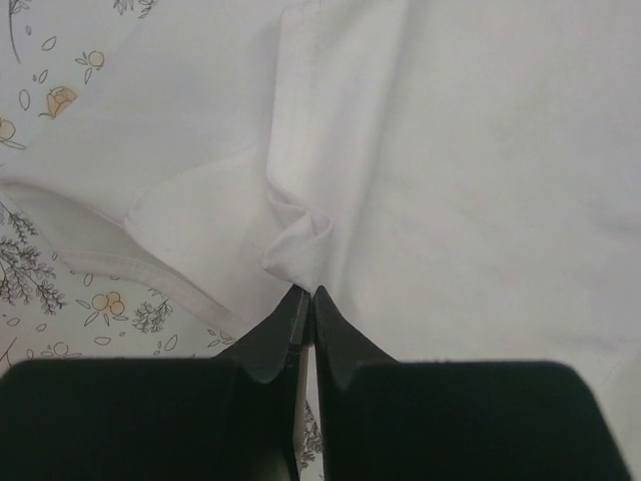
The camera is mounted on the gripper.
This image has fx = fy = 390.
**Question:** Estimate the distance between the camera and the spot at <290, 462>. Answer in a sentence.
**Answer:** The depth is 7.1cm.

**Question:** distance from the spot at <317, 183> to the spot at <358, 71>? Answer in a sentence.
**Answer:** They're about 6.0cm apart.

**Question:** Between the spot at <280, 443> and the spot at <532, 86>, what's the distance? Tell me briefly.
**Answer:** roughly 22.3cm

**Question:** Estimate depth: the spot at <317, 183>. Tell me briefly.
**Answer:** Roughly 20.0cm.

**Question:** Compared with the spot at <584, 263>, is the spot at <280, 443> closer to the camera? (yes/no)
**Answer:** Yes

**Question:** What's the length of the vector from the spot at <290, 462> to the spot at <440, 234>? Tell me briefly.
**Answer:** Roughly 17.1cm.

